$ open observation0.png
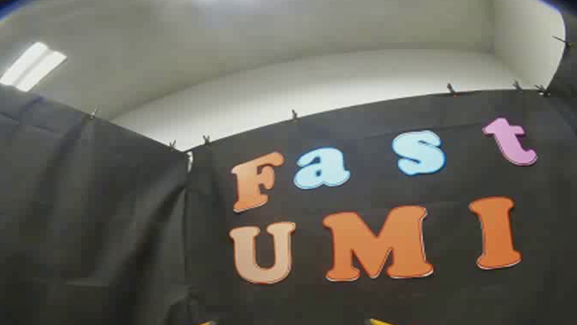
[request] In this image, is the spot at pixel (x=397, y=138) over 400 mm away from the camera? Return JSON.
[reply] {"estimate": true}
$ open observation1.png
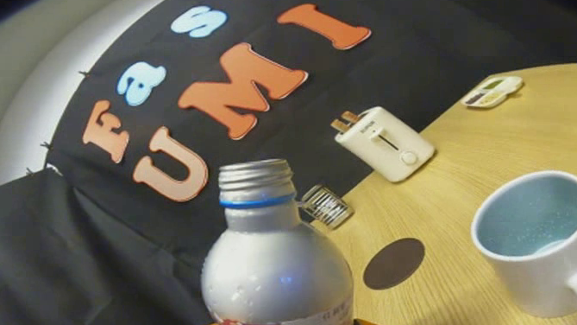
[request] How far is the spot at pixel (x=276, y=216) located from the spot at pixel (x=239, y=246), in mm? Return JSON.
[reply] {"estimate_mm": 18}
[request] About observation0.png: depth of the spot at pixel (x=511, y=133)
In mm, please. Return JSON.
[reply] {"estimate_mm": 779}
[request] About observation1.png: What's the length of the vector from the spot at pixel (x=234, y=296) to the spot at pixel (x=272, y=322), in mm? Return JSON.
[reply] {"estimate_mm": 17}
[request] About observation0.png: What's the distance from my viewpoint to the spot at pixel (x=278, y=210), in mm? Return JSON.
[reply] {"estimate_mm": 1164}
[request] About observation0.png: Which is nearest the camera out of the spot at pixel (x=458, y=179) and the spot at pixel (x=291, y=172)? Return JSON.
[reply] {"estimate": "spot at pixel (x=458, y=179)"}
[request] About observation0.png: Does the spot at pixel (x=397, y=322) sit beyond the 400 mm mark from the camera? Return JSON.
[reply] {"estimate": true}
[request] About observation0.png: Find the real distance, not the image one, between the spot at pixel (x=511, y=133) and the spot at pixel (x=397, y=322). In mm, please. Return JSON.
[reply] {"estimate_mm": 860}
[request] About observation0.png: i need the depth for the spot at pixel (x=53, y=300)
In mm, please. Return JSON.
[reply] {"estimate_mm": 729}
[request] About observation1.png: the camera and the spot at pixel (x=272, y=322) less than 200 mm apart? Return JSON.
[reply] {"estimate": true}
